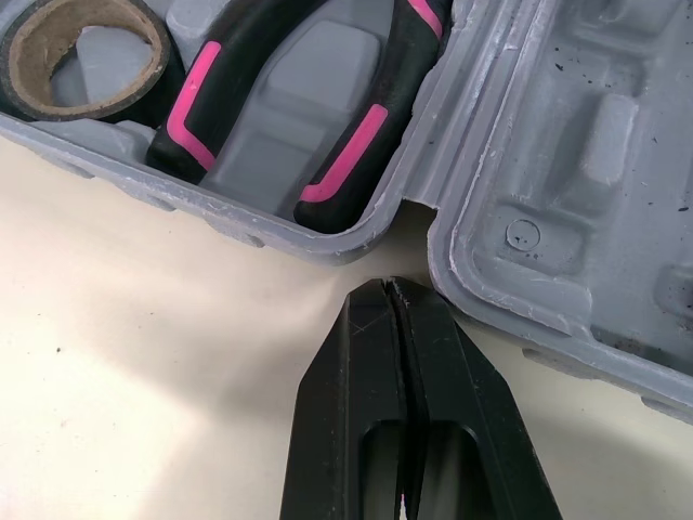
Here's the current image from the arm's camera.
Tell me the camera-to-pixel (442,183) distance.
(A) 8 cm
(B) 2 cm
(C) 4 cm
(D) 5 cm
(A)

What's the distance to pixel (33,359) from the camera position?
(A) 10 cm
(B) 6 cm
(A)

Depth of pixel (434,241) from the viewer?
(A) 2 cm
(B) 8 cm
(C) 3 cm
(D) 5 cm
(B)

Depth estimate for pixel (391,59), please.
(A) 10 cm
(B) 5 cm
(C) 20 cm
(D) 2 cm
(A)

